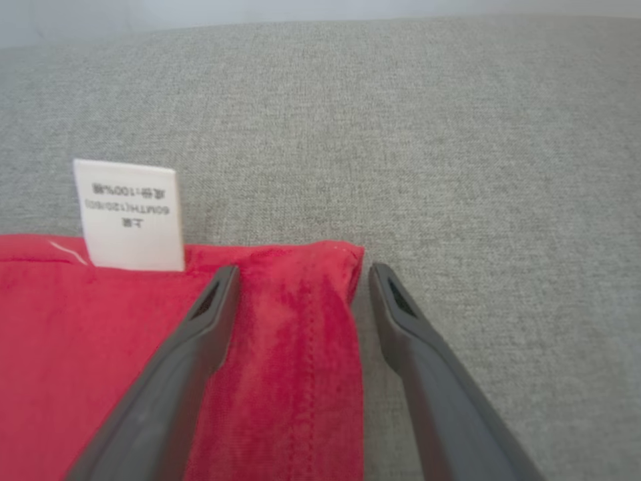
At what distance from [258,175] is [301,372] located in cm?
7.5

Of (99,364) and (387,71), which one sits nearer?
(99,364)

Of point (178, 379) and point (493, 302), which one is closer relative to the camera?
point (178, 379)

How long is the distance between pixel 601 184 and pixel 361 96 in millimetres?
101

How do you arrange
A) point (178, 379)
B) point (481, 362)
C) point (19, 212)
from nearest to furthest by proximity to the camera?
point (178, 379) < point (481, 362) < point (19, 212)

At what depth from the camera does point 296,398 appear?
84mm

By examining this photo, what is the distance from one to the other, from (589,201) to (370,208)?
0.079 metres

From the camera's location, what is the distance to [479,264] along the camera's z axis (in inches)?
4.11

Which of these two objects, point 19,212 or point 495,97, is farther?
point 495,97

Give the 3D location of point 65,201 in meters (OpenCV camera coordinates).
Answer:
(-0.099, -0.015, 0.124)

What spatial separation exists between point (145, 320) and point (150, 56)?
0.157m

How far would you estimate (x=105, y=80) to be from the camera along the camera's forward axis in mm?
171

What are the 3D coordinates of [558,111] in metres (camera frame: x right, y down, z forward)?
(0.102, -0.055, 0.142)

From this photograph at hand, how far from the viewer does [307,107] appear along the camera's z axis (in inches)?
5.86

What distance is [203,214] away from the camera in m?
0.118

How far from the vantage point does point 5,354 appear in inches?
3.66

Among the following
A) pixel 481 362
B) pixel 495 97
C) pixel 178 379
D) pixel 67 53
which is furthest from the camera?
pixel 67 53

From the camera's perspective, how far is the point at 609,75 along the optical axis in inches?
6.22

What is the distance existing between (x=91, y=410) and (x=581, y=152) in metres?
0.190

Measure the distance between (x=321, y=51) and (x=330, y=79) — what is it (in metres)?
0.026

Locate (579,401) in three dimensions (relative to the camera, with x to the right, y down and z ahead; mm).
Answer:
(70, 43, 84)

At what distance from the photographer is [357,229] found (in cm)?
11.3

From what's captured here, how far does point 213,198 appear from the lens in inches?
4.80
